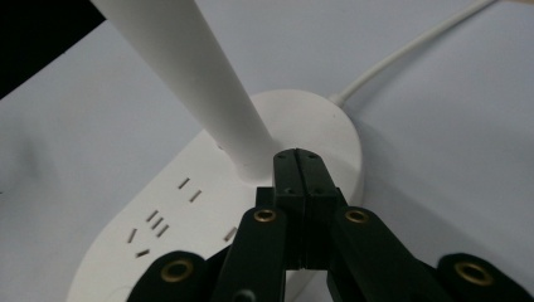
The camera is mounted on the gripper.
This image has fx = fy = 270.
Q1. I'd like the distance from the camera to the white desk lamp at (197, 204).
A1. ~14 centimeters

